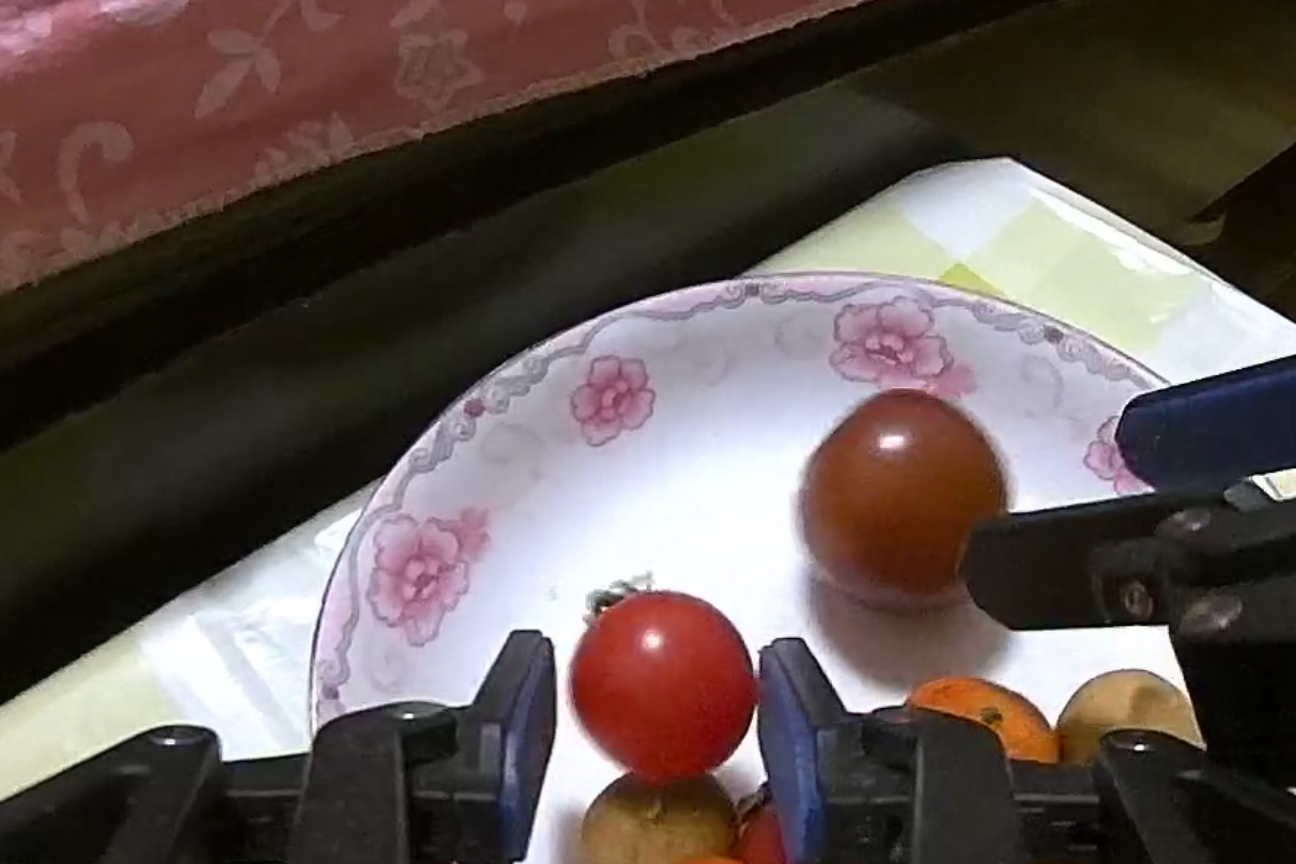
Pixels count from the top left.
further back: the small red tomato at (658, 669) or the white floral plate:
white floral plate
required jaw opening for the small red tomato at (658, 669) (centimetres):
2.5
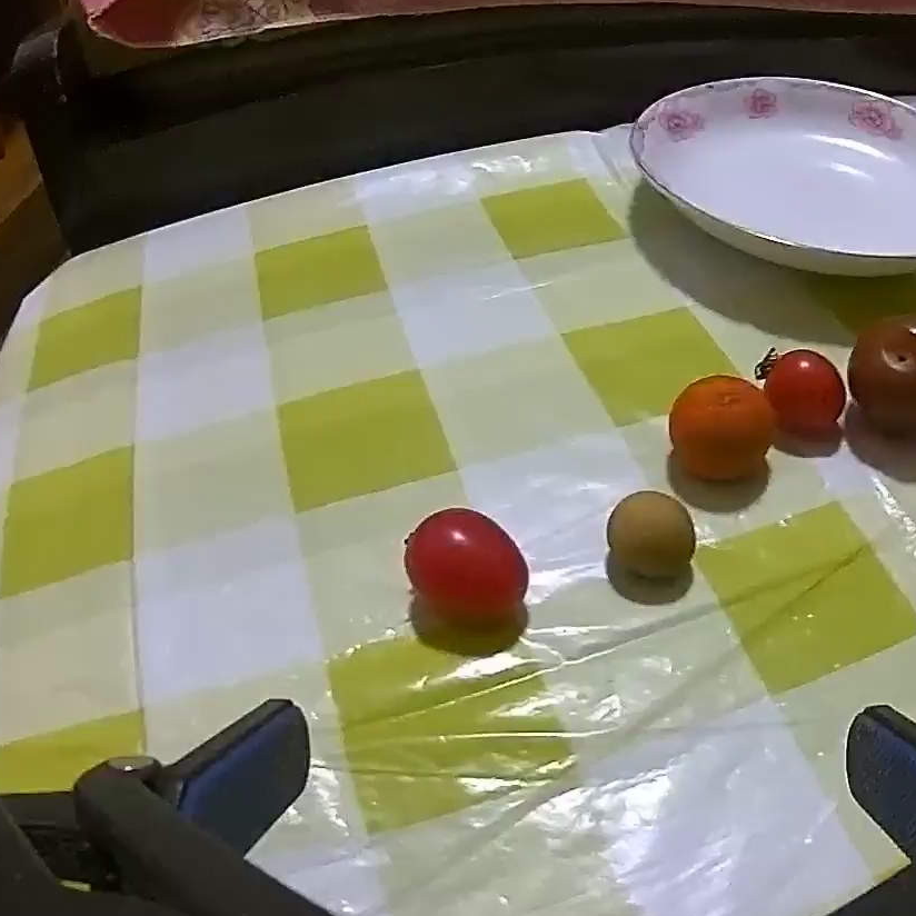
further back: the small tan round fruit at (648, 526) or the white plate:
white plate
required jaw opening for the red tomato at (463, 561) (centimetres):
3.5
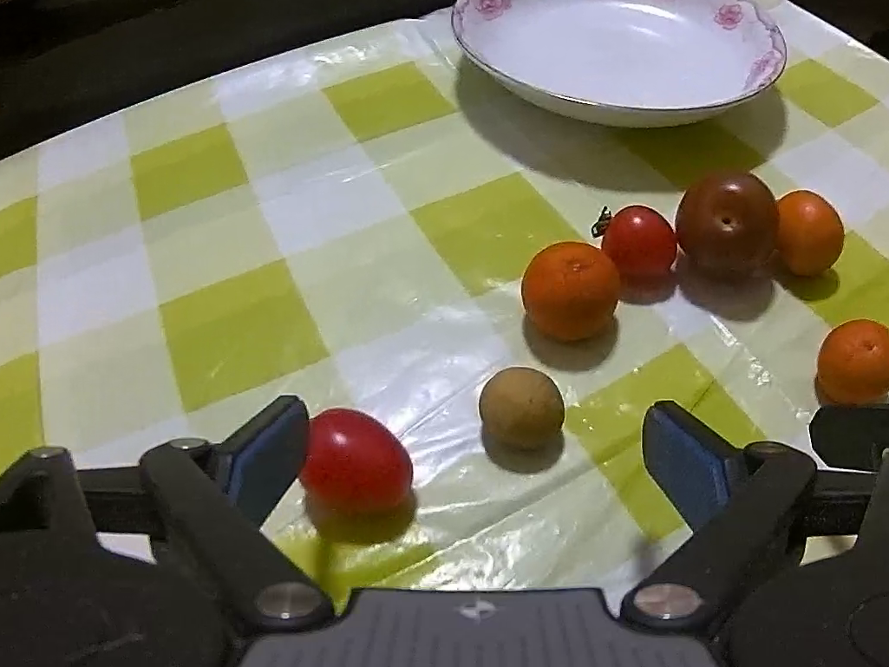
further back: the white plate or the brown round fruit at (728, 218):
white plate
